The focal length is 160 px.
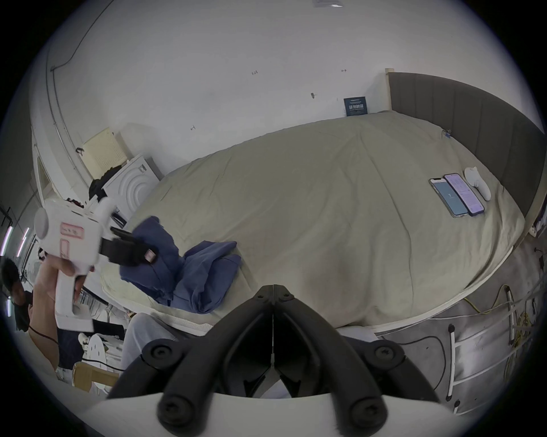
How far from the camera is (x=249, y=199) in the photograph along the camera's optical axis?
500 mm

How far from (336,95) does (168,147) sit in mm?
1502

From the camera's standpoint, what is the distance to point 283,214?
1.330 feet

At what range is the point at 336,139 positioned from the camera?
623 millimetres

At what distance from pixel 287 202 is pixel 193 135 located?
1.225m

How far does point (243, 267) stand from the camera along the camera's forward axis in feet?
1.102

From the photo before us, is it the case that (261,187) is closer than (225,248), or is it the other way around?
(225,248)

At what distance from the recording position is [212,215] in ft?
1.659

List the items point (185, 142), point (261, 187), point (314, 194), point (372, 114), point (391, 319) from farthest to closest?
point (185, 142), point (372, 114), point (261, 187), point (314, 194), point (391, 319)

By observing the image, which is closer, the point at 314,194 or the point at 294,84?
the point at 314,194

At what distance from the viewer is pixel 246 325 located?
0.066m

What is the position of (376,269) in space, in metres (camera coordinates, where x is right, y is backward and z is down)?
(0.181, -0.238, 0.090)

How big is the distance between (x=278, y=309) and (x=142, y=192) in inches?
63.75

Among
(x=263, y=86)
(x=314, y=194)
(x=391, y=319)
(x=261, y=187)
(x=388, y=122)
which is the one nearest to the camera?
(x=391, y=319)

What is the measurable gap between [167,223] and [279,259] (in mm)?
537

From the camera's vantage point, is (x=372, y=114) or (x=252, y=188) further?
(x=372, y=114)

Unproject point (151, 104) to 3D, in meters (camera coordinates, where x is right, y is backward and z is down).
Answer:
(-1.085, -0.912, -1.012)

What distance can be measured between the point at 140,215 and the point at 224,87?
106.5 centimetres

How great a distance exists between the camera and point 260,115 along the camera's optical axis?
41.23 inches

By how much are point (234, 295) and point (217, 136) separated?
49.86 inches

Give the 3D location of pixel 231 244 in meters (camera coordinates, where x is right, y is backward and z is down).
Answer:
(-0.100, -0.373, 0.061)

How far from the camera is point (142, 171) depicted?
1155mm

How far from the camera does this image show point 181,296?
0.268m
